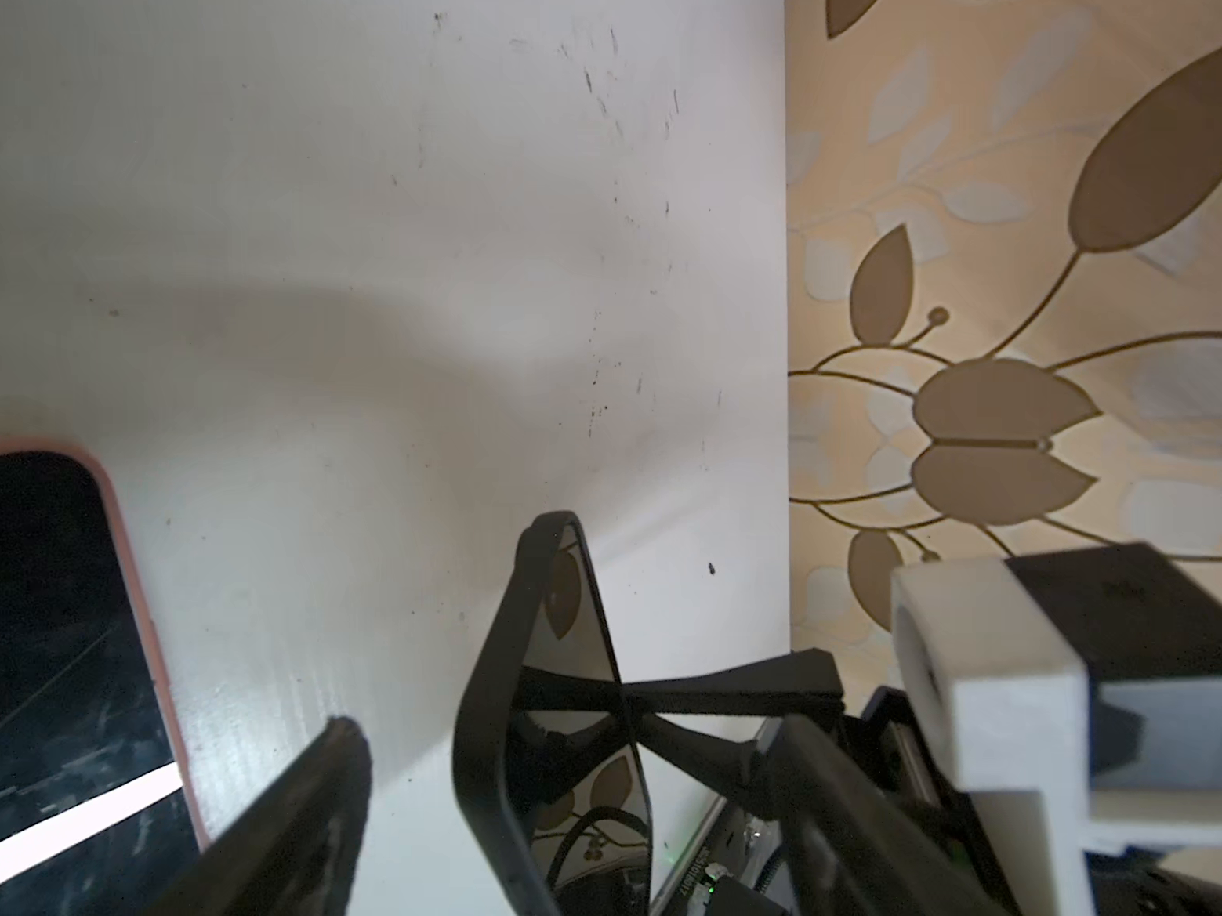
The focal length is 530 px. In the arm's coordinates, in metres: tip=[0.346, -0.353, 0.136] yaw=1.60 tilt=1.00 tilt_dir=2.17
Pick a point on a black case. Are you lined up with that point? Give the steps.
Black case: at (485, 762)
Where the gripper would land if lowered straight down: (516, 732)
Gap right in the image ≈ -0.010 m
Gap up in the image ≈ -0.001 m
Image right, in the arm's axes = (cos(yaw), sin(yaw)) = (cos(1.60), sin(1.60)) = (-0.029, 1.000)
Image up, in the arm's axes = (-sin(yaw), cos(yaw)) = (-1.000, -0.029)
Move = gap right × image right + gap up × image up = -0.010 × (-0.029, 1.000) + (-0.001) × (-1.000, -0.029) = (0.001, -0.010) m
Target = tip + move = (0.346, -0.353) + (0.001, -0.010) = (0.347, -0.363) m
Distance to move = √(0.001² + (-0.010)²) = 0.010 m
Lined up (within 0.02 m)? 0.010 < 0.02, so yes
